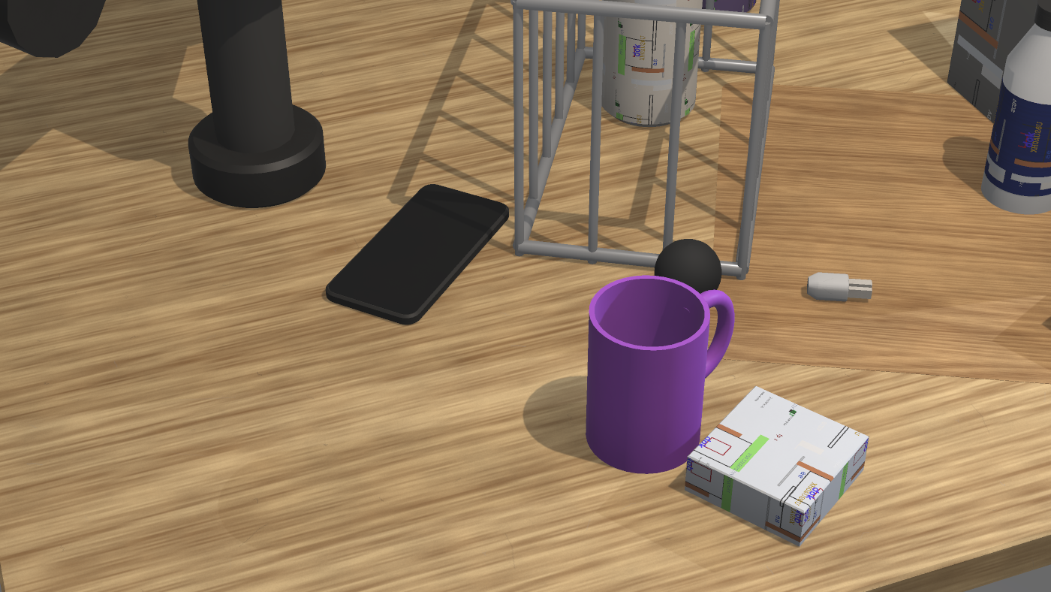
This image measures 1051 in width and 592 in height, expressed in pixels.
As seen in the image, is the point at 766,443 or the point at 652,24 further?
the point at 652,24

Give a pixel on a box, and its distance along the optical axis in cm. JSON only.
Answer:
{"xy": [776, 464], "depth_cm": 90.6}

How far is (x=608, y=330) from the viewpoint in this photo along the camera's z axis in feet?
3.107

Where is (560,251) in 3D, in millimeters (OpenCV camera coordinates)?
(23, -30, 1094)

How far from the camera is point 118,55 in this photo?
51.92 inches

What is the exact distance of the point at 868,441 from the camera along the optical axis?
92.7 centimetres

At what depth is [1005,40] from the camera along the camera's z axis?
1.196 meters

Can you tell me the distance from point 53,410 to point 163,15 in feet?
1.611

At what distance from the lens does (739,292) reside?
1.073 meters

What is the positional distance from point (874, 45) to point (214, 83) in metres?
0.537

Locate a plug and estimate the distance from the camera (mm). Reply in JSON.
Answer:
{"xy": [838, 287], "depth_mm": 1056}

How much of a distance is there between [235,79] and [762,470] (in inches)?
17.72

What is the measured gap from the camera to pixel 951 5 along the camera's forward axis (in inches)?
54.42

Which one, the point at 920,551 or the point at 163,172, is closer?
the point at 920,551

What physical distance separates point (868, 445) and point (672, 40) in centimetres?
36.3

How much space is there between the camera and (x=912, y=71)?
1.296 m

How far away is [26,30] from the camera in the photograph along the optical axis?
909 millimetres

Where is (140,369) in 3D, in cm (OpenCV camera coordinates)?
(-23.5, 4.5, 101.4)
